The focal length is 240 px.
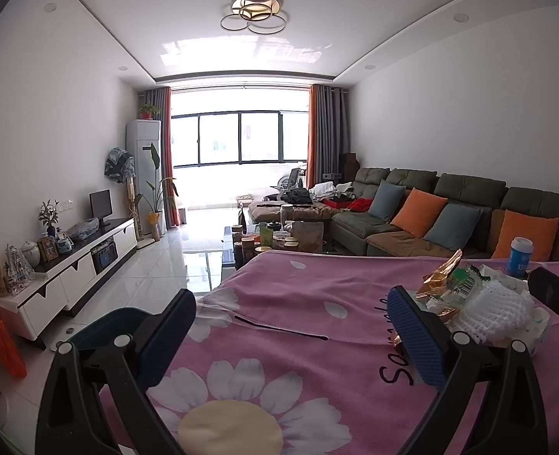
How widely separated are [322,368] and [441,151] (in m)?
2.362

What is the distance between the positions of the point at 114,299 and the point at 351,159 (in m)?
3.535

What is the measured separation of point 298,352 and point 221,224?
364.9 cm

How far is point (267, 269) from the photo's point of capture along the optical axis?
1.404 feet

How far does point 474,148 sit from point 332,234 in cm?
166.2

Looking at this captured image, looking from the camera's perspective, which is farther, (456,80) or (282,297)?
(456,80)

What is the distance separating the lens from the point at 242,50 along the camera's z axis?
2.279 m

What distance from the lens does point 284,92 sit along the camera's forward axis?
384.4 cm

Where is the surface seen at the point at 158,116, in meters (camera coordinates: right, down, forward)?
(-1.898, -1.697, 3.061)

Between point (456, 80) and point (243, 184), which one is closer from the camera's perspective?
point (456, 80)

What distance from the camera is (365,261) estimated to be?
447 millimetres

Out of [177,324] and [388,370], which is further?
[388,370]

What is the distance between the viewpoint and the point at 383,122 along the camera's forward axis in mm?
2718

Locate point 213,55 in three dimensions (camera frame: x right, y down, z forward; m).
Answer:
(-0.861, -2.132, 2.319)

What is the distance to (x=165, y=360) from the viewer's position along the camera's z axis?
0.233 feet

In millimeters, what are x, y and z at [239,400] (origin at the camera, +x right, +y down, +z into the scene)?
(-37, 151, 166)

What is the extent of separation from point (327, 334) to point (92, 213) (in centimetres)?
269.1

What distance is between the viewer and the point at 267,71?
118.31 inches

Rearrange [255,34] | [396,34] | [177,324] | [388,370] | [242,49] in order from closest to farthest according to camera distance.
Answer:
[177,324] < [388,370] < [396,34] < [255,34] < [242,49]

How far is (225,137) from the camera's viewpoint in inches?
188.81

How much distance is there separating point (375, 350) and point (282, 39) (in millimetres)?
2877

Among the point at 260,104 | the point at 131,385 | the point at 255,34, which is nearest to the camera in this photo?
the point at 131,385

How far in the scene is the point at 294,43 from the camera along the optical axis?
7.074 ft
